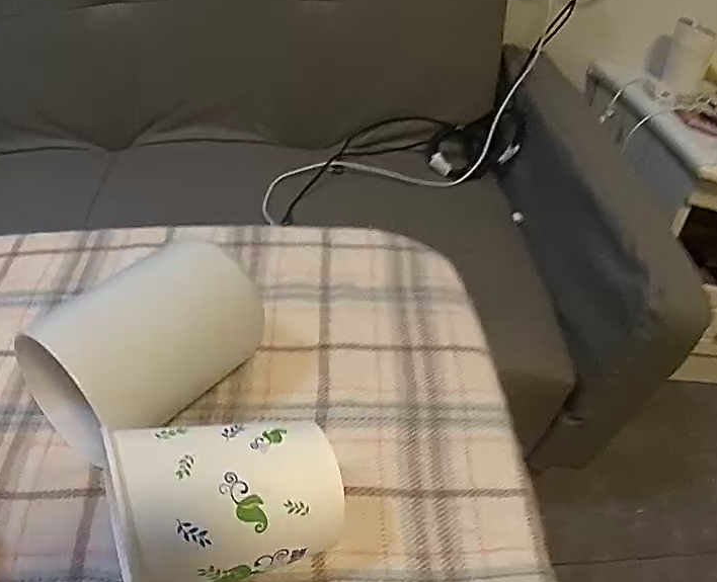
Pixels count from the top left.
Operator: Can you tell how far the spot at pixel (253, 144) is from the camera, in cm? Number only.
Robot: 92.7
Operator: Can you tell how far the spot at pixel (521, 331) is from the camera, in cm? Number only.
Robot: 69.1
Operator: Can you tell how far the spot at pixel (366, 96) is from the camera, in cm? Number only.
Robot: 91.5
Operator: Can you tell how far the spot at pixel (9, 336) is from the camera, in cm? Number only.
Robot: 31.1
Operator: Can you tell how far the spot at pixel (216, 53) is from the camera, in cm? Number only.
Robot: 85.5
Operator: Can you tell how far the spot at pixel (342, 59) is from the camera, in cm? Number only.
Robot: 88.1
